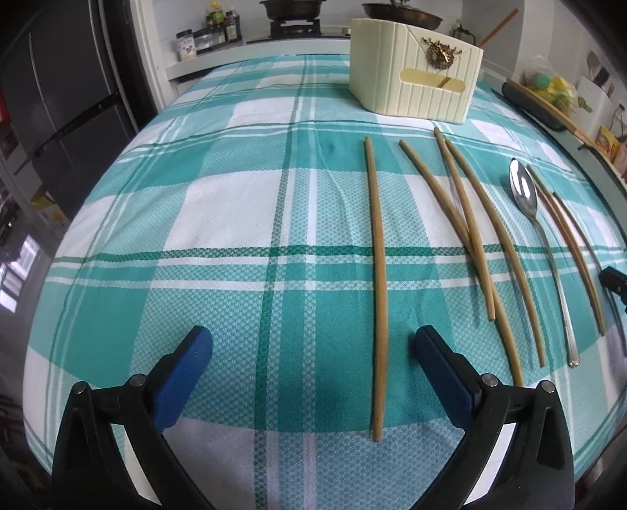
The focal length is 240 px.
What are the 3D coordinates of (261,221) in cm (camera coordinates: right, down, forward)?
(-3.1, -2.5, 15.1)

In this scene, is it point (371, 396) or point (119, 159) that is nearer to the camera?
point (371, 396)

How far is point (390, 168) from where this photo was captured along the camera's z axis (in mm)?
180

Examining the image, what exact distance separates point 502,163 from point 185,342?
33.3cm

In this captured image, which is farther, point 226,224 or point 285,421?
point 226,224

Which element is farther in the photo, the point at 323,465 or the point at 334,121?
the point at 334,121

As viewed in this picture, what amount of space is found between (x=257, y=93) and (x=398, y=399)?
40.1cm

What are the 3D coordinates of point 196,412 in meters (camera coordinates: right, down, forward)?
(-0.054, 0.071, 0.087)

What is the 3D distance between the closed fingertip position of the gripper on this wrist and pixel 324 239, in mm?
49

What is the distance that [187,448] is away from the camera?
0.076 metres

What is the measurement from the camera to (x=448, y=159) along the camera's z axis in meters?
0.185

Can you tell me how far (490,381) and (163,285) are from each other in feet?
0.548

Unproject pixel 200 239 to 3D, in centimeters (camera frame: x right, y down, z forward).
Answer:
(-7.1, -1.3, 14.4)

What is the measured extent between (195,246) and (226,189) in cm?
5.4

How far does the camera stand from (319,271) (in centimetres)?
12.9

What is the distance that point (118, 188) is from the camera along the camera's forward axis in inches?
7.43

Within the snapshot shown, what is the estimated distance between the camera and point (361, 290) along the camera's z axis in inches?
4.79

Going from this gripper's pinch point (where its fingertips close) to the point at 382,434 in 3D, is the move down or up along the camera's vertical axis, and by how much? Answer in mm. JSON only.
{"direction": "down", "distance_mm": 40}

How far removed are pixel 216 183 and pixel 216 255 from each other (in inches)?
2.80

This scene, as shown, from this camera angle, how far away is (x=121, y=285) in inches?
4.94

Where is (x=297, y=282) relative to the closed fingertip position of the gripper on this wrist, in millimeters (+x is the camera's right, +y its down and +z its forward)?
(-7, -23, -5)

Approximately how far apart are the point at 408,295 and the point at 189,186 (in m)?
0.180

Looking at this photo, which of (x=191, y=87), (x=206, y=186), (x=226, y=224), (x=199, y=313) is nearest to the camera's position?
(x=199, y=313)

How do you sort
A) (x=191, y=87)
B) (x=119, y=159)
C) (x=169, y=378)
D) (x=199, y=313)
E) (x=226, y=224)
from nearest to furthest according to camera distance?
1. (x=169, y=378)
2. (x=199, y=313)
3. (x=226, y=224)
4. (x=119, y=159)
5. (x=191, y=87)

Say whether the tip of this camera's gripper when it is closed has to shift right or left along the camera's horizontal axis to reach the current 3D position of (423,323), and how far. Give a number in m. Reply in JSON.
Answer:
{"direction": "right", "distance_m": 0.057}

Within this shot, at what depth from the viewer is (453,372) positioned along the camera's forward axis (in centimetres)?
7.0

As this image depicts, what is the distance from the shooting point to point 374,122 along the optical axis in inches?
9.09
